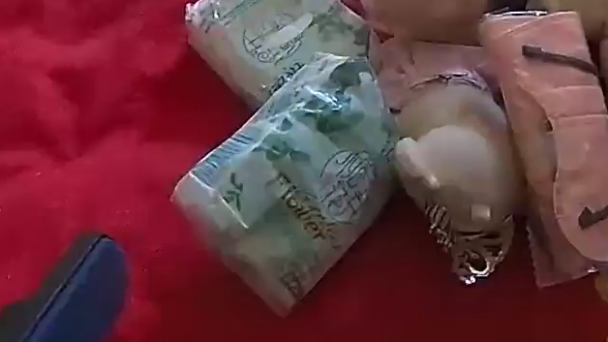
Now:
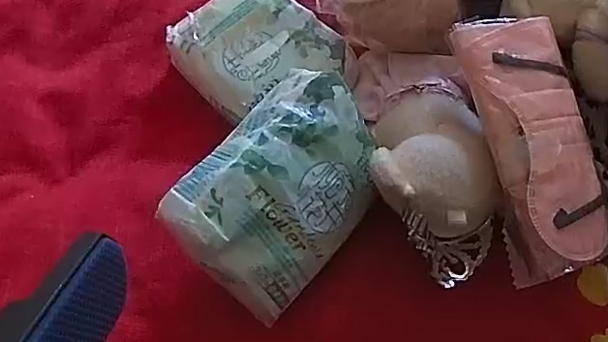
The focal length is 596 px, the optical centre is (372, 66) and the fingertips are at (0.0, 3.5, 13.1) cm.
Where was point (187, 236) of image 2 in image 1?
[203, 222]
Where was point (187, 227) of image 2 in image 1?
[204, 212]
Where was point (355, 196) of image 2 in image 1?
[377, 185]
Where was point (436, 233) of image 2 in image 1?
[458, 227]
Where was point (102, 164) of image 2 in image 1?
[114, 143]
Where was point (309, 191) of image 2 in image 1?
[331, 179]
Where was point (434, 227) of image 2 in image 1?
[457, 221]
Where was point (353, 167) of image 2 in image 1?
[377, 156]
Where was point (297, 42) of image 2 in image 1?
[321, 25]
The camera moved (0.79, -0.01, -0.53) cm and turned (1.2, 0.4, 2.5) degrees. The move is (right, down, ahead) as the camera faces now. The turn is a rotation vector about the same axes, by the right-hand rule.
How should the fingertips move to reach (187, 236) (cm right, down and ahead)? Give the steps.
Same point in image 1: (203, 222)
Lens distortion: too large to triangulate
Depth by eye ~ 17.2 cm
Right of the camera ~ -5.7 cm
Down from the camera ~ 5.2 cm
From the fingertips = (right, down, depth) - fingertips = (-5.7, 5.2, 17.2) - (0.0, 3.5, 13.1) = (-5.7, 1.7, 4.1) cm
If I closed now, would that point be between the fingertips? no
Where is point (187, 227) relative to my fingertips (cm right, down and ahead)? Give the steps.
Same point in image 1: (204, 212)
Lens distortion: too large to triangulate
Depth by eye ~ 17.0 cm
Right of the camera ~ -5.6 cm
Down from the camera ~ 4.9 cm
From the fingertips = (right, down, depth) - fingertips = (-5.6, 4.9, 17.0) - (0.0, 3.5, 13.1) = (-5.6, 1.4, 3.9) cm
If I closed now, would that point be between the fingertips? no
